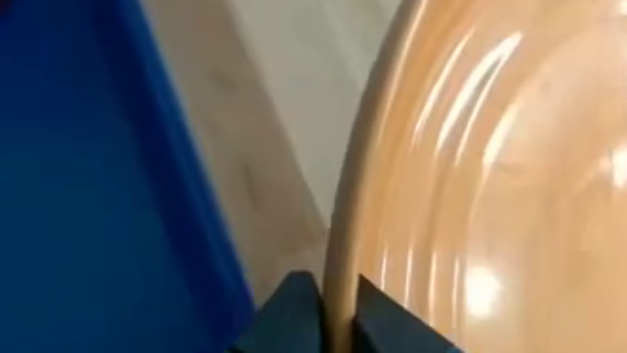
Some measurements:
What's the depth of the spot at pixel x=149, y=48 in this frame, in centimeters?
26.7 cm.

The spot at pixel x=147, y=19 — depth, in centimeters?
29.4 cm.

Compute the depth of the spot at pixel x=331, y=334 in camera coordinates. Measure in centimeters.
8.6 cm.

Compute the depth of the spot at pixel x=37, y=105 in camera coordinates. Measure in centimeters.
26.9 cm.

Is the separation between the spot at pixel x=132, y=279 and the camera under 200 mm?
No.

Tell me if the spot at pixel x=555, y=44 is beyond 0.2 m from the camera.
No.

